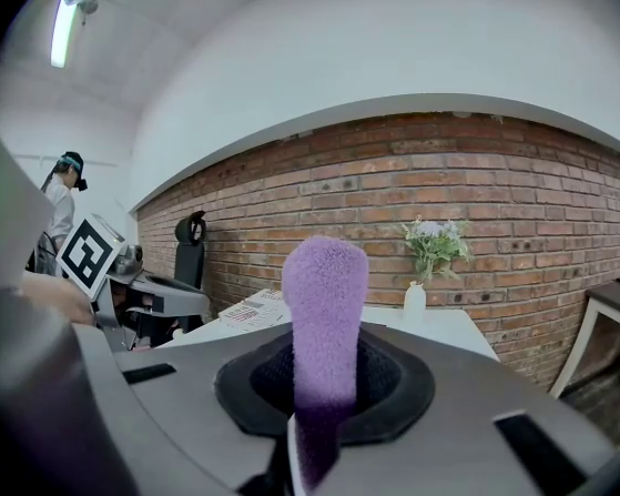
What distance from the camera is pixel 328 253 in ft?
0.250

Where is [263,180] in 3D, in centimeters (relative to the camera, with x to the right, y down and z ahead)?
(-22.1, -31.1, 73.7)

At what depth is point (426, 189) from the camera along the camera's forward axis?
45.3 centimetres

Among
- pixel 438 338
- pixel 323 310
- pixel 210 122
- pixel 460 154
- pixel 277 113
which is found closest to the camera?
pixel 323 310

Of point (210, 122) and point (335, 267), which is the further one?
point (210, 122)

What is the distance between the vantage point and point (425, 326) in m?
0.399

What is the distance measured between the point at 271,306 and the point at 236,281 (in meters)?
0.420

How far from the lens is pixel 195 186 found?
100.9 centimetres

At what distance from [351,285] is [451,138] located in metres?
0.677

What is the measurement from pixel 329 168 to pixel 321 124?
16.7 centimetres

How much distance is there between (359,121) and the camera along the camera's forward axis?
514 millimetres

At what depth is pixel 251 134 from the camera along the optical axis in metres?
0.572

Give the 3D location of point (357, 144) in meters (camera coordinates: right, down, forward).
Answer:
(0.169, -0.379, 0.533)

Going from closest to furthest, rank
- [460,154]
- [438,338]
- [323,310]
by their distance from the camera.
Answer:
1. [323,310]
2. [438,338]
3. [460,154]

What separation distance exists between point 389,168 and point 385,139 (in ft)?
0.368

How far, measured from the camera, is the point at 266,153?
2.346 feet

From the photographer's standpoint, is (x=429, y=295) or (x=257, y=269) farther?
(x=257, y=269)

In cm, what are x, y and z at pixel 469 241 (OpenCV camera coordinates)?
(51.9, -1.5, 40.7)

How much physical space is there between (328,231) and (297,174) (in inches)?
10.68

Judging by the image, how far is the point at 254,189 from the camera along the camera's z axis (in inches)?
30.14

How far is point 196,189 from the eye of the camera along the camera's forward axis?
1004 mm

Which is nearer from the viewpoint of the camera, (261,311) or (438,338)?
(438,338)

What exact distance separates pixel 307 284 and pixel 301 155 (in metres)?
0.691
